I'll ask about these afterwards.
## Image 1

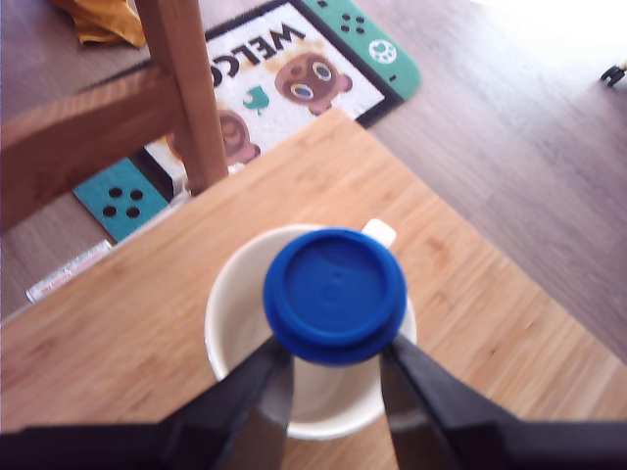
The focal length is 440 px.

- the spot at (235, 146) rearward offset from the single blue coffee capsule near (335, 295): 36.2 inches
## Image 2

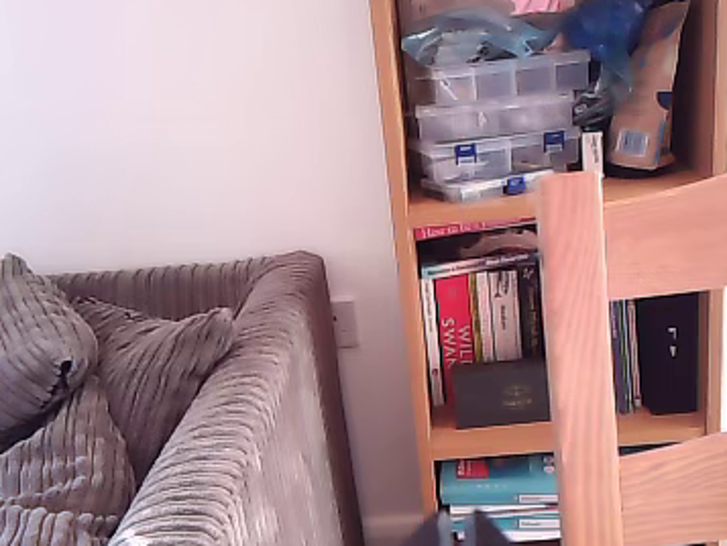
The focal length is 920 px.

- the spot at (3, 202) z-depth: 54.3 inches
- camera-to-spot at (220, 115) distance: 52.0 inches
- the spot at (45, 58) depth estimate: 51.6 inches
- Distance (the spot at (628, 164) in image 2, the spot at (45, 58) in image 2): 31.3 inches
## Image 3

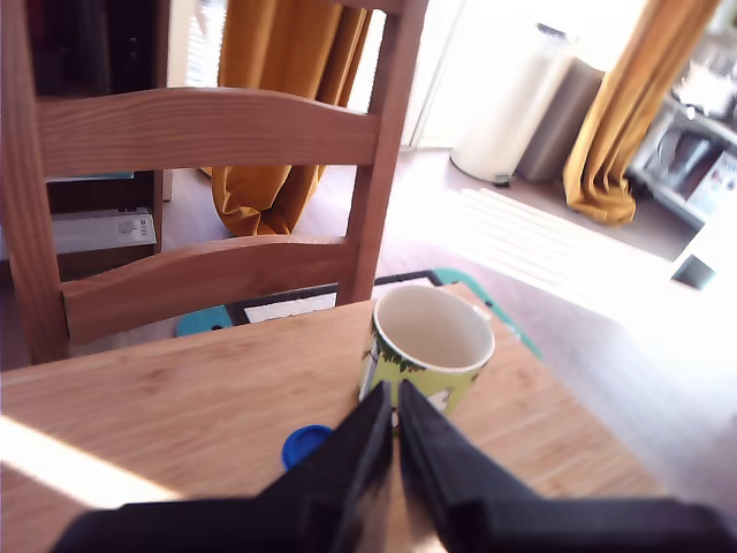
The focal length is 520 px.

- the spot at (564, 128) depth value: 103.4 inches
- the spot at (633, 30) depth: 87.6 inches
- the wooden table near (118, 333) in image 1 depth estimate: 9.0 inches
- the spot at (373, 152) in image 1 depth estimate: 12.2 inches
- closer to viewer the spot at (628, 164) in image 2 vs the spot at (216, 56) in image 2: the spot at (628, 164) in image 2
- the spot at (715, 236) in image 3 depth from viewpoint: 87.8 inches
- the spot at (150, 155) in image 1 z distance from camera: 38.3 inches
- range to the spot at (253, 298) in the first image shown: 8.4 inches
